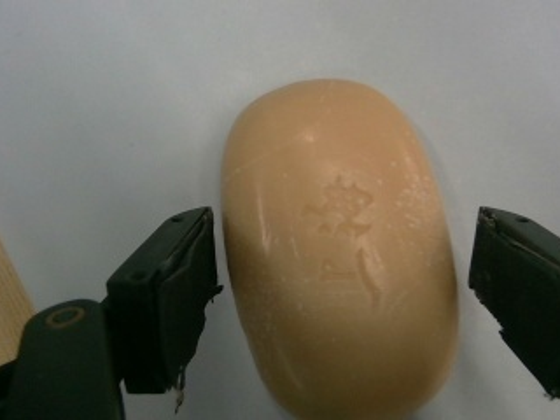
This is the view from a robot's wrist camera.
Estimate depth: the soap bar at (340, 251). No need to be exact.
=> 0.09 metres
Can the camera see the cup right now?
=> Nope
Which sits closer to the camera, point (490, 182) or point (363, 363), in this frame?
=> Point (363, 363)
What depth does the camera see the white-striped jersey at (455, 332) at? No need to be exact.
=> I don't see a white-striped jersey.
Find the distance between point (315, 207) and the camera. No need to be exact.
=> 0.09 metres
